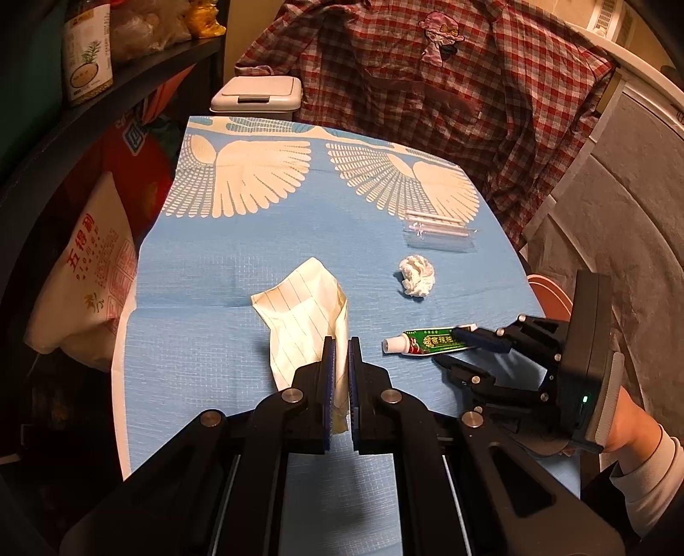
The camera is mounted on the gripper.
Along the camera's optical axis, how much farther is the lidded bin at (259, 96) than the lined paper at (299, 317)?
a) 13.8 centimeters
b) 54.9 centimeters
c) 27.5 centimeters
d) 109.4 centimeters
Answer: c
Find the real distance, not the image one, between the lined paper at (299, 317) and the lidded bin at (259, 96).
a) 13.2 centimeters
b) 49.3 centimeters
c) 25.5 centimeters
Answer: b
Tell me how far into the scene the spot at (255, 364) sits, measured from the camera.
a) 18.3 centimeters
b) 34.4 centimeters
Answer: a
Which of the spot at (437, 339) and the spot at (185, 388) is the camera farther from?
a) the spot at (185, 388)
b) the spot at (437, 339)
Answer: b
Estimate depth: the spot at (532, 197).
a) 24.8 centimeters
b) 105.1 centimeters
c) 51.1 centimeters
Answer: c
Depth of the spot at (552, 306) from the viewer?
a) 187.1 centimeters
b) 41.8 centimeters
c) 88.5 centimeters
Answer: b
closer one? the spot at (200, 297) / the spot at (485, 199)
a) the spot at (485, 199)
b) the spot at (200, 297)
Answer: b
